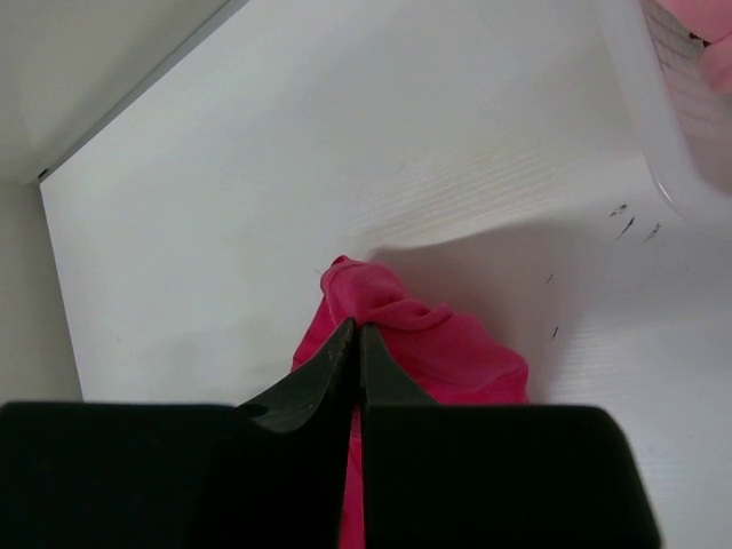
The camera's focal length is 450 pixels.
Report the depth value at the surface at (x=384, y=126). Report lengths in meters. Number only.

0.353

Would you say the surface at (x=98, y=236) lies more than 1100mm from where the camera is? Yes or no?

No

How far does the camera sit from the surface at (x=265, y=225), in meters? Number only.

0.439

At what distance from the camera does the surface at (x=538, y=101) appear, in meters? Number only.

0.288

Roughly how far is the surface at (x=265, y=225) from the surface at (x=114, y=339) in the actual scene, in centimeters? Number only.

35.8

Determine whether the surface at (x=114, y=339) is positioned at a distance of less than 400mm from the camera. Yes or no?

No

